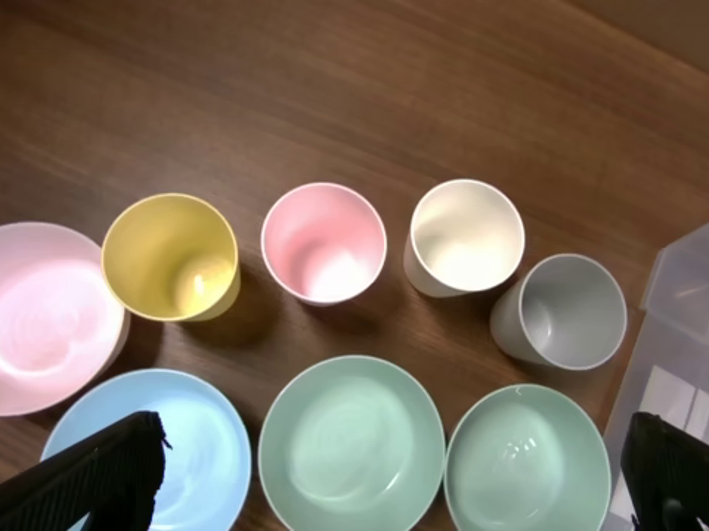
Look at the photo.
Query: fingers to the light blue bowl seen at (204,491) how far
I need it in centimeters.
Result: 29.0
Query: Say the move that gets the fingers lined up with the pale green bowl seen at (352,449). I need it in centimeters.
Result: 3.2 left and 19.9 down
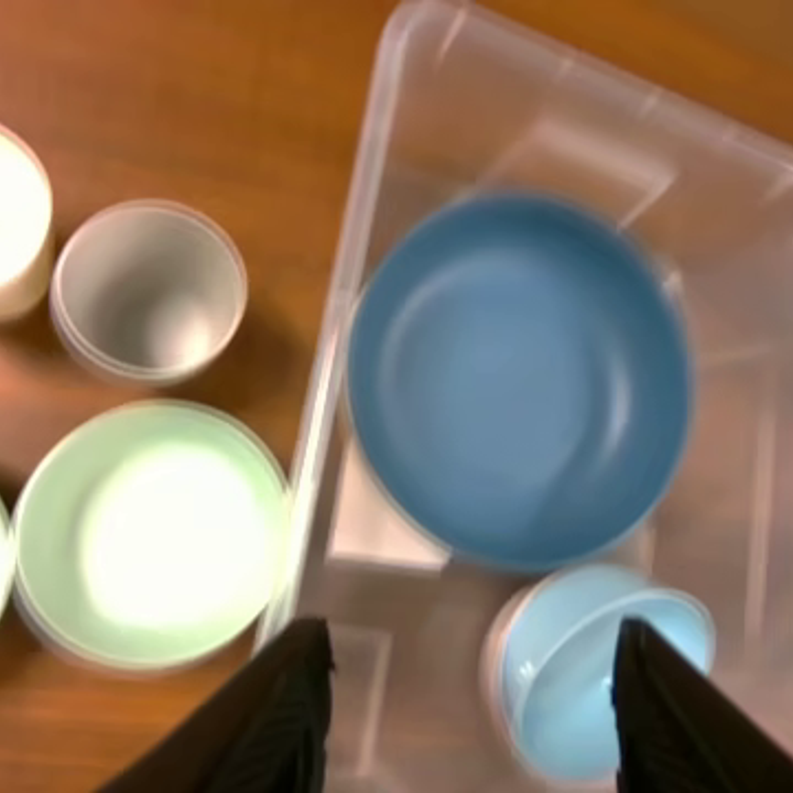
Query: fingers to the container seen at (503,113) how far
I need it in centimeters.
Result: 33.8
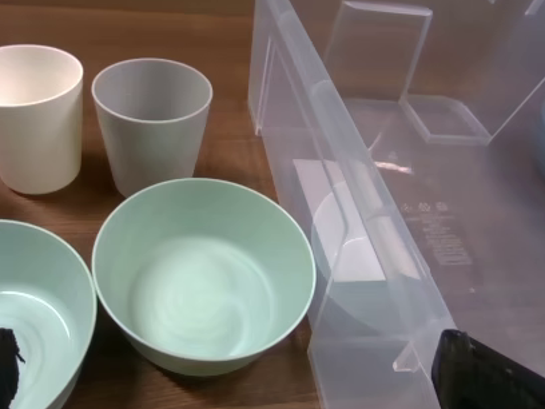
Query: fingers to the pale green bowl seen at (205,270) how far
I need it in centimeters.
Result: 18.6
